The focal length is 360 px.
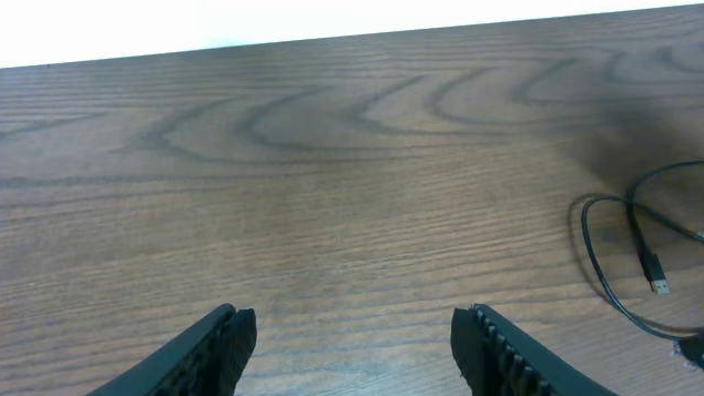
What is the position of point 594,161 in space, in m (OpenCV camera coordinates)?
(0.275, -0.041, 0.402)

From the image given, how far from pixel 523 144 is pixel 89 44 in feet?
1.506

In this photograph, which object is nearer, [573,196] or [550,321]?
[550,321]

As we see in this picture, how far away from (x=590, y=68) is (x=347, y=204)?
35.8 centimetres

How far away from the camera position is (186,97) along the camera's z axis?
14.43 inches

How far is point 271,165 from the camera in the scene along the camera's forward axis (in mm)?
356

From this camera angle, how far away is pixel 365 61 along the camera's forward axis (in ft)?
1.331

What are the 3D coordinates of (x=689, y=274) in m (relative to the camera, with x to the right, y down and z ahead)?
(0.356, 0.081, 0.374)

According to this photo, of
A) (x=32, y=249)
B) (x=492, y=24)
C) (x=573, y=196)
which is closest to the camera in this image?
(x=32, y=249)

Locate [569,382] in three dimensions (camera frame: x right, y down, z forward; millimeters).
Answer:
(37, 31, 60)

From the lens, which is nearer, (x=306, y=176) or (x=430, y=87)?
(x=306, y=176)

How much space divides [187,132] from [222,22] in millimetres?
115

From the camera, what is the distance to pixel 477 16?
43.1 centimetres

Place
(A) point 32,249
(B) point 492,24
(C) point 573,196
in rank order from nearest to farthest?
1. (A) point 32,249
2. (C) point 573,196
3. (B) point 492,24

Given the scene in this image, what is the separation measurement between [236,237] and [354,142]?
0.149m

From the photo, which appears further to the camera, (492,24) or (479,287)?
(492,24)

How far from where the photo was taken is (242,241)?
33.1 cm

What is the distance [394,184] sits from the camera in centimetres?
36.5

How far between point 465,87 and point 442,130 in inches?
2.58

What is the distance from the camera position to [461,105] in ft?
1.322

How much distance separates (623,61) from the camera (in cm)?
45.4

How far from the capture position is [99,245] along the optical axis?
31.5cm

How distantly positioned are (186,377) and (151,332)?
28.4 cm
